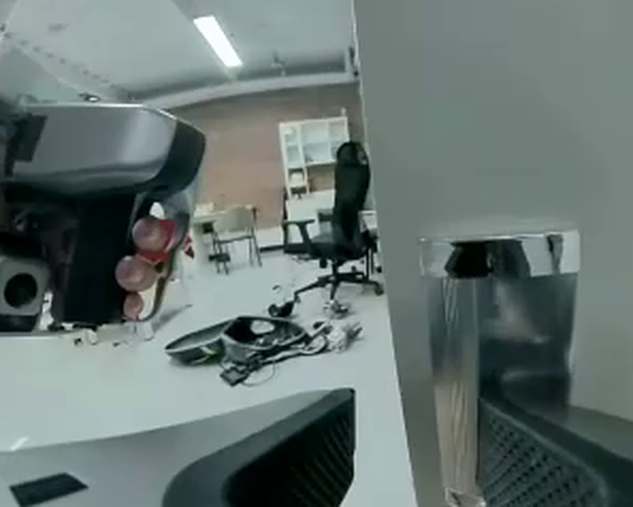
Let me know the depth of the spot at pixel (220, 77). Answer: 4.63 meters.
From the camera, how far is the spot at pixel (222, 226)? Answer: 3.91 meters.
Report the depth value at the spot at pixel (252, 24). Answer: 3.39 meters.
